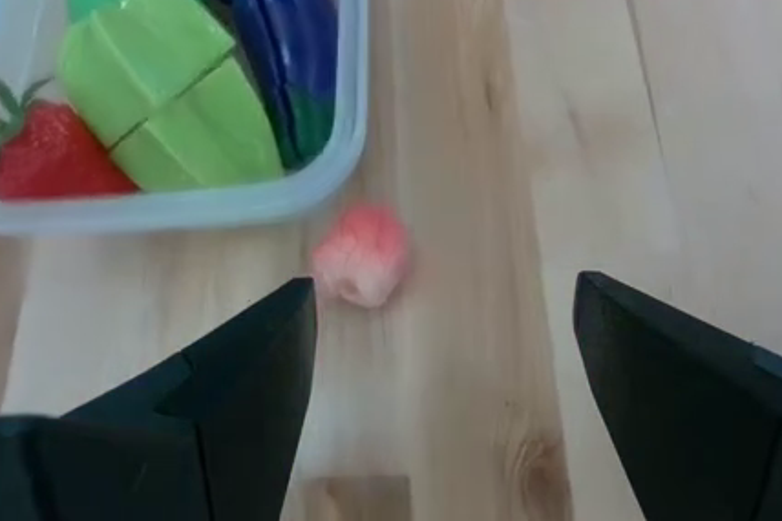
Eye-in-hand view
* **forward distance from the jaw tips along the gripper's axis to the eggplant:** 0.096 m.
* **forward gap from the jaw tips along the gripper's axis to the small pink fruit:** 0.057 m.
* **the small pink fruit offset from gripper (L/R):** Left 0.018 m.
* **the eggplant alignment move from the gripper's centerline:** Left 0.042 m, up 0.037 m.
